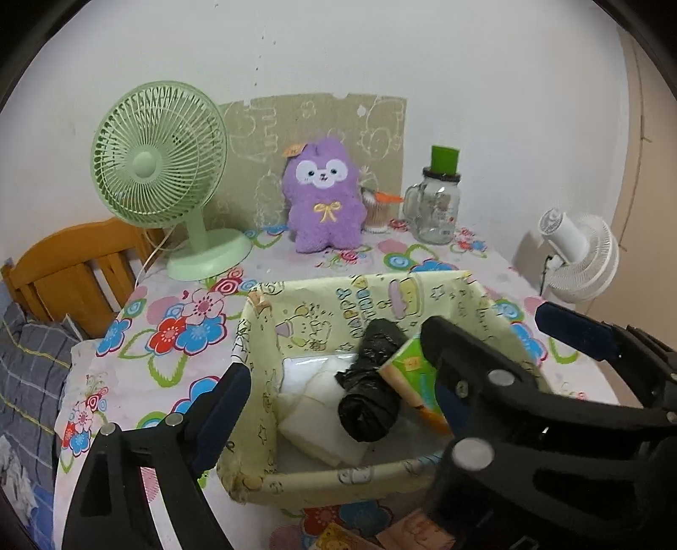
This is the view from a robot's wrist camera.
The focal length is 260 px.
> Find the real distance, not the image one, between the purple plush toy seen at column 324, row 199 and the white folded cloth seen at column 313, row 419. Tell me briefly.
approx 34.2cm
> When you look at this photo, can you tell me which of the two, the green desk fan seen at column 161, row 169 or the pale yellow fabric box seen at column 262, row 405, is positioned farther away from the camera that took it? Tell me briefly.
It would be the green desk fan.
> Kindly provide the distance between the green tissue pack seen at column 412, row 363 and the green desk fan seen at column 161, row 169. Tell me briefly.
About 34.7cm.
